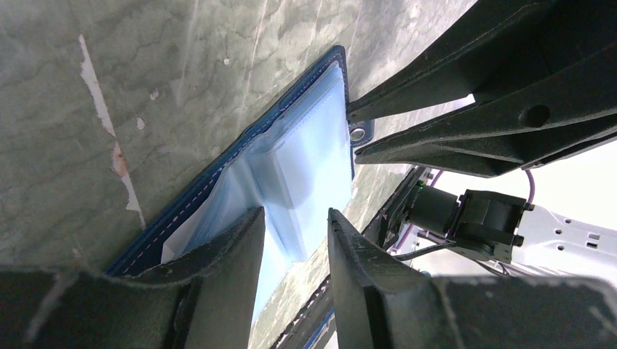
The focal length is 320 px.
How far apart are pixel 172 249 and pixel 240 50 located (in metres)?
0.075

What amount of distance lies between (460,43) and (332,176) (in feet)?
0.297

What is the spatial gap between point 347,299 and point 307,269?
0.167 meters

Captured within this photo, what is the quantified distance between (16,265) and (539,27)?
7.74 inches

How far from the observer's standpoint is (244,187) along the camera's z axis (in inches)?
5.26

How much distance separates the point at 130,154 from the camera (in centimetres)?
9.0

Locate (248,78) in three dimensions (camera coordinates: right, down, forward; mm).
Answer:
(-22, -37, 119)

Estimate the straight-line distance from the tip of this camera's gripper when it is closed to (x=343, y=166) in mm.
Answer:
54

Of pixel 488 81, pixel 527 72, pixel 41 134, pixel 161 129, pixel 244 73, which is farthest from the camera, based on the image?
pixel 488 81

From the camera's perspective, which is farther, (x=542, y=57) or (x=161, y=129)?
(x=542, y=57)

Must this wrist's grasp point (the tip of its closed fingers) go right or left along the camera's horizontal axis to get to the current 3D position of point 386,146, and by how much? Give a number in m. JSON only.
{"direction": "right", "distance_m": 0.044}

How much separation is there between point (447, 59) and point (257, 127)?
8.9 centimetres

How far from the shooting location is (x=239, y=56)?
111 millimetres

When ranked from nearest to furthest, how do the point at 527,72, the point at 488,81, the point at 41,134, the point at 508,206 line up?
the point at 41,134 < the point at 527,72 < the point at 488,81 < the point at 508,206

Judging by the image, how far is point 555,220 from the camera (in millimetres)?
357

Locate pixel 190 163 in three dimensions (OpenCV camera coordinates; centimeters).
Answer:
(-4.1, -0.4, 11.0)

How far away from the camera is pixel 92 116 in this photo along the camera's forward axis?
78mm

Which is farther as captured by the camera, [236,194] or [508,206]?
[508,206]

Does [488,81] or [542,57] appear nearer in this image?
[542,57]

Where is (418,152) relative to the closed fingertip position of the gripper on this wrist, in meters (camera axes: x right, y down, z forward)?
(0.063, -0.030, 0.012)

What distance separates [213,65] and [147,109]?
0.088 ft

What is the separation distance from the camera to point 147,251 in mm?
104

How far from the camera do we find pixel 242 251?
0.100m

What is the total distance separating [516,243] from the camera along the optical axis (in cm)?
36.1

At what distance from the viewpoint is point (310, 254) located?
7.39 inches

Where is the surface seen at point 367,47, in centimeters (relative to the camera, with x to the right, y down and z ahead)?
(3.8, -8.1, 19.6)

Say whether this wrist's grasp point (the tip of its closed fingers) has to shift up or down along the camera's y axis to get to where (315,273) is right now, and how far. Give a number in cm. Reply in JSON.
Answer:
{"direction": "down", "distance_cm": 6.1}
